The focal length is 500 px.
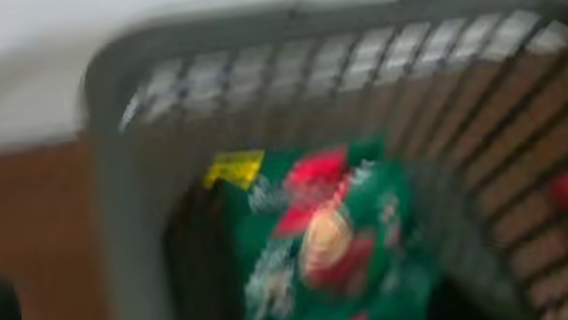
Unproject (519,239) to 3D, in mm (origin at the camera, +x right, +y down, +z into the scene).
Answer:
(249, 83, 564)

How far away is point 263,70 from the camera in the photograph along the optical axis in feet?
1.334

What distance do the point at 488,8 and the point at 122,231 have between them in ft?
1.151

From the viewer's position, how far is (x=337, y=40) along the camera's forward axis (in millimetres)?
404

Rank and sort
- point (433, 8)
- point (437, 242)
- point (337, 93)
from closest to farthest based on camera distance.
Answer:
point (433, 8) → point (337, 93) → point (437, 242)

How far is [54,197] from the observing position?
0.547 m

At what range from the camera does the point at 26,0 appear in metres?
0.425

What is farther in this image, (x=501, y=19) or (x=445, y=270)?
(x=445, y=270)

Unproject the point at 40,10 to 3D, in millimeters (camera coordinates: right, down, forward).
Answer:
(-227, -140, 438)

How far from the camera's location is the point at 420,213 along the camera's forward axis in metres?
0.567

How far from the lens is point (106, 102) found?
0.301m

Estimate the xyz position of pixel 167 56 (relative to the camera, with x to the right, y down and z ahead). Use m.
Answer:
(-0.081, -0.072, 0.336)

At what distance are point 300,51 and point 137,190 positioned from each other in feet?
0.612

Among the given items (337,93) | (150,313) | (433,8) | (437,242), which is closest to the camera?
(150,313)

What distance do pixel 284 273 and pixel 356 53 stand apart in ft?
0.727

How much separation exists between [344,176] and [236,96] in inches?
6.91

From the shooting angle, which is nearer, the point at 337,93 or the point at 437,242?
the point at 337,93

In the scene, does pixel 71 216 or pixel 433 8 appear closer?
pixel 433 8

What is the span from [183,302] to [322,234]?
0.153m

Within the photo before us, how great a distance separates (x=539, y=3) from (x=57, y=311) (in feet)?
1.743

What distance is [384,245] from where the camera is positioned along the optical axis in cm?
52.8

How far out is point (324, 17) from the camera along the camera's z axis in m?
0.384

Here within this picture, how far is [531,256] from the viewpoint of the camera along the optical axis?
547 mm
